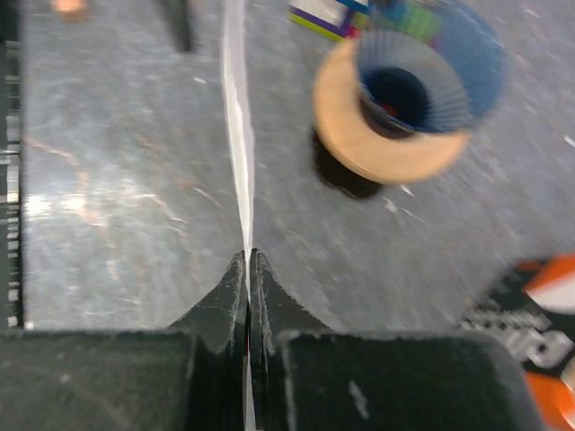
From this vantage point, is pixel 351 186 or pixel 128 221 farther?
pixel 351 186

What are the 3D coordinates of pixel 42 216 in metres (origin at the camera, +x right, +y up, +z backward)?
(-0.210, -0.001, -0.314)

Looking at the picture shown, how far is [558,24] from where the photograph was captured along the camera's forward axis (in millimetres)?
474

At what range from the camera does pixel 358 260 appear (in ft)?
1.20

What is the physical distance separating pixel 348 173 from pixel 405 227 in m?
0.07

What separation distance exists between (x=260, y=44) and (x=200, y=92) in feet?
0.27

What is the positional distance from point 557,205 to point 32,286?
507 millimetres

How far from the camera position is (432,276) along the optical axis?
1.240ft

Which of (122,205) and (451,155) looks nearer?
(451,155)

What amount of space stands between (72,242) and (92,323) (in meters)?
0.07

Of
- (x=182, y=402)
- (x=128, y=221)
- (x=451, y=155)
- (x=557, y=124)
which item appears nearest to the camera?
(x=182, y=402)

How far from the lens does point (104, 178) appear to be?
0.33 meters

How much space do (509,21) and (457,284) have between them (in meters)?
0.31

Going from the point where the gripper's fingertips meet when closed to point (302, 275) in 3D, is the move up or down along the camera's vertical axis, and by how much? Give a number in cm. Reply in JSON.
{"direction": "down", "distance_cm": 3.6}

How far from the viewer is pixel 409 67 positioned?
301 mm

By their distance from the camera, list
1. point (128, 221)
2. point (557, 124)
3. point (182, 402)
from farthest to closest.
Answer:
point (557, 124) > point (128, 221) > point (182, 402)

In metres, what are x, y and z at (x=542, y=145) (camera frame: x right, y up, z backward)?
(0.269, 0.075, -0.435)

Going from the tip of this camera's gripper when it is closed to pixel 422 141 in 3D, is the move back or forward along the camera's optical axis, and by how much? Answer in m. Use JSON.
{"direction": "forward", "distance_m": 0.144}

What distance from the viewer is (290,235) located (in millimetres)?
357

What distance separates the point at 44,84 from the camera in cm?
33.7

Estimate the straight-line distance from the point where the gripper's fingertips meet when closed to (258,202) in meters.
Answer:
0.21

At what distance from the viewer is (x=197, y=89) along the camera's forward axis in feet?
1.20

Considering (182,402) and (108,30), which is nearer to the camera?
(182,402)

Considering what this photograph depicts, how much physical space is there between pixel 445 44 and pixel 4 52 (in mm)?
374

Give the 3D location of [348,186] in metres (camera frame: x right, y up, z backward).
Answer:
(0.057, 0.028, -0.378)

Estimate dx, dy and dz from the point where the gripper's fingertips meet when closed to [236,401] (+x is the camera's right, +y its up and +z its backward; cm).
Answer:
(0.7, -1.0, 9.3)

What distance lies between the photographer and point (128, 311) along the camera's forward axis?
0.31 meters
